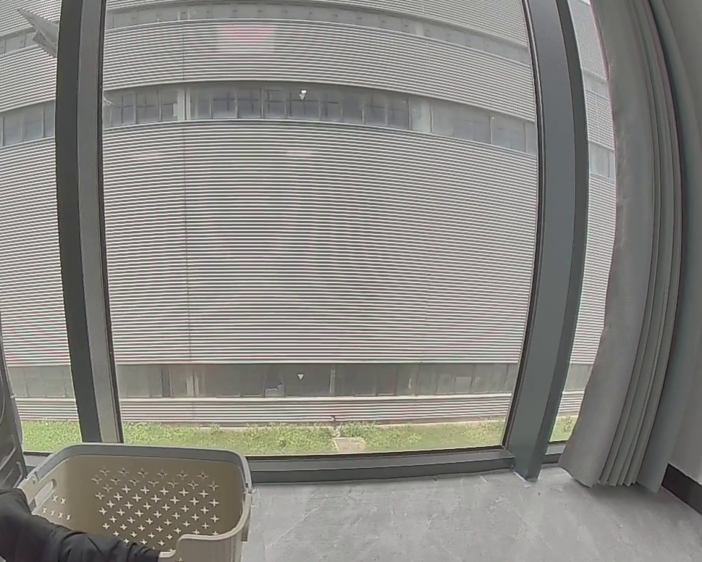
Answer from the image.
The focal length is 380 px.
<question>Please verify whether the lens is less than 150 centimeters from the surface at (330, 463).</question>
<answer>yes</answer>
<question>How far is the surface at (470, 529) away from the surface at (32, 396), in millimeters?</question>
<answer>1433 millimeters</answer>
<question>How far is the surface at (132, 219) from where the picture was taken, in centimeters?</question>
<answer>96.9 centimeters</answer>
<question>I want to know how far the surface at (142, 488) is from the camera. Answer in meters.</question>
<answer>0.565 meters</answer>
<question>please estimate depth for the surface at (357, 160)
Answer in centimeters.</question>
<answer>115.9 centimeters</answer>
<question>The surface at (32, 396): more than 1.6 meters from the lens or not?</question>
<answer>no</answer>
